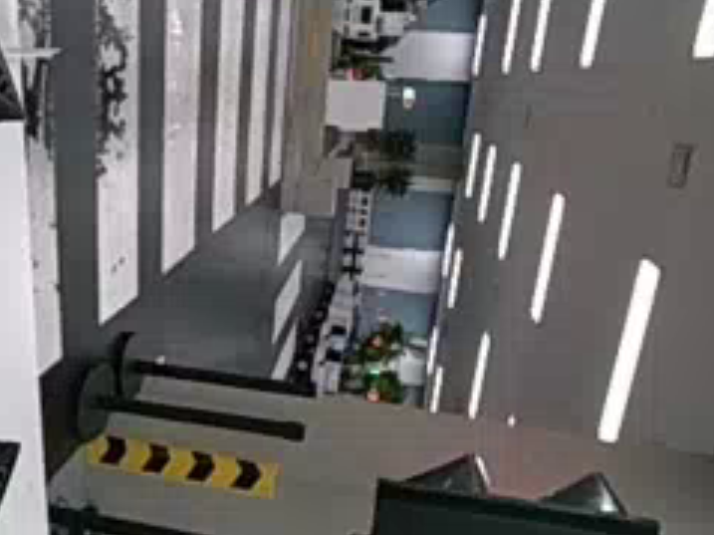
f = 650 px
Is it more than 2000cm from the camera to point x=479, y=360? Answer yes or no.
No
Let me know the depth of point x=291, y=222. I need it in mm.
Approx. 7488mm
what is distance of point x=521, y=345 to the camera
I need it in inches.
Approx. 282.7in
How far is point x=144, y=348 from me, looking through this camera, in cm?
Approx. 309.7cm
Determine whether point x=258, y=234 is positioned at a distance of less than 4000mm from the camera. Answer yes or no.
No
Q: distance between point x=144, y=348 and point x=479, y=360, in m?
Approx. 6.985m
